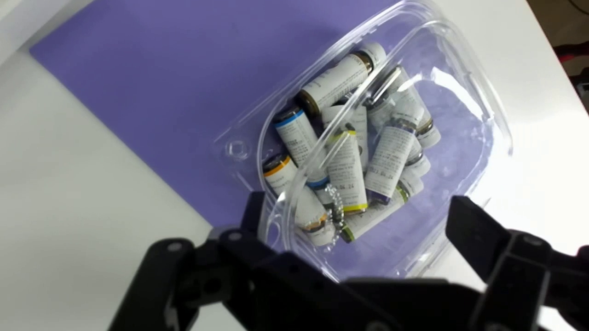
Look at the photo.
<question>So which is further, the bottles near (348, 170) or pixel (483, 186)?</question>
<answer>pixel (483, 186)</answer>
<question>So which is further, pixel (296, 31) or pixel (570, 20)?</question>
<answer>pixel (570, 20)</answer>
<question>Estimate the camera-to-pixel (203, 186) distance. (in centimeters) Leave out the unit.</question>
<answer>24</answer>
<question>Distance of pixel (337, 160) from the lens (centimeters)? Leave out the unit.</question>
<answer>24</answer>
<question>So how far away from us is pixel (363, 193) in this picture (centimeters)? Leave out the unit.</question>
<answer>25</answer>
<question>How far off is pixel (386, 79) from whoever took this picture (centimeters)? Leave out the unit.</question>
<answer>27</answer>
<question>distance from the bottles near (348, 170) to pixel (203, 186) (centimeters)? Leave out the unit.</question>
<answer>10</answer>
